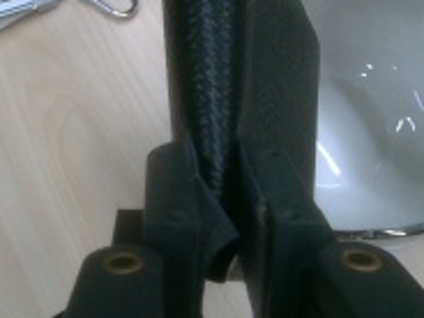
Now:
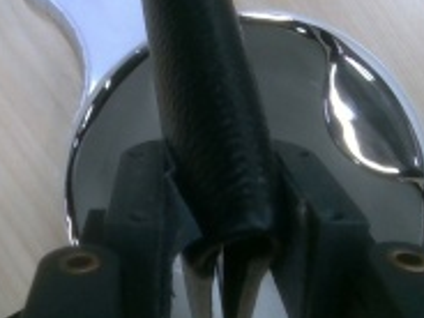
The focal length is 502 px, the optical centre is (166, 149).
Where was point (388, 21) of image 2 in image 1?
out of view
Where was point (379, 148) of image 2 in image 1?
out of view
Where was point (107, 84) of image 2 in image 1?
hidden
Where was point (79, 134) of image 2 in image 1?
hidden
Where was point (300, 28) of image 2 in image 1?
out of view
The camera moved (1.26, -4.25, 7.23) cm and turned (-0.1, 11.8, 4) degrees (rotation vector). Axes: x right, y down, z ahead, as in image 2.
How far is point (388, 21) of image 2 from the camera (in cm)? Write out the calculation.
In image 1: out of view, so can't triangulate
Depth ≈ 29.1 cm
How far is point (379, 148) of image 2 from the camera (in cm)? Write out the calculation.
In image 1: out of view, so can't triangulate
Depth ≈ 14.8 cm
